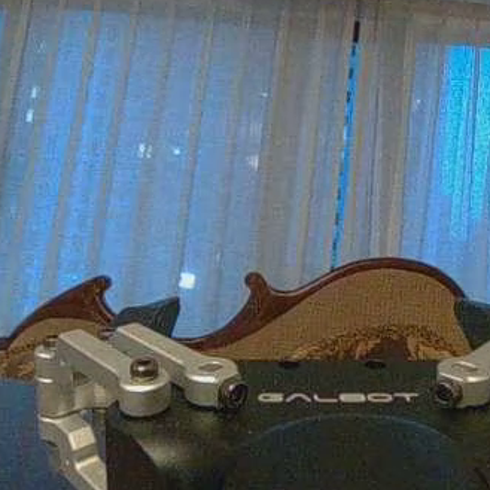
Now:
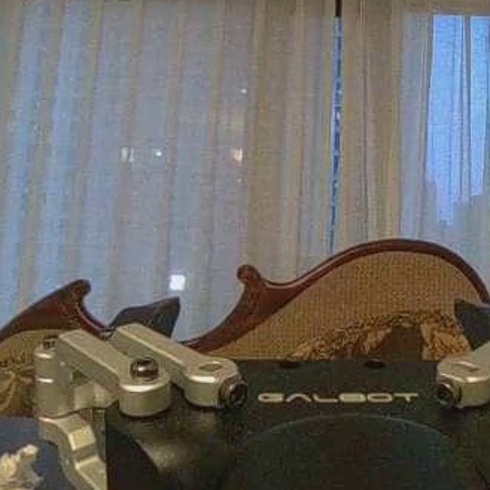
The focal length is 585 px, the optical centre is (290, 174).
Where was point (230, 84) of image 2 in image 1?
[250, 99]
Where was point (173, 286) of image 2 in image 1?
[183, 285]
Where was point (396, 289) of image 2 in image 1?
[390, 303]
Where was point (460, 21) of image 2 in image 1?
[471, 54]
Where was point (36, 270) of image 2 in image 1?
[62, 262]
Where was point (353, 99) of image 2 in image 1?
[365, 120]
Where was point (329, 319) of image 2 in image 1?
[327, 326]
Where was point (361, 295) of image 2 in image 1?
[357, 306]
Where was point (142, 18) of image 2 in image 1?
[172, 34]
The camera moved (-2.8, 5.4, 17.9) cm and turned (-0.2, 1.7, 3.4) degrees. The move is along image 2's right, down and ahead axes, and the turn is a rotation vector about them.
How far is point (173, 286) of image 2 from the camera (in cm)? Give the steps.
Same point in image 1: (183, 285)
Lens distortion: small
Corrected for the turn = (183, 285) rotated by (0.2, -1.7, -3.4) degrees = (172, 290)
Parallax in y = 290 - 286 = 4 px, too small to triangulate
Depth by eye ≈ 252.9 cm
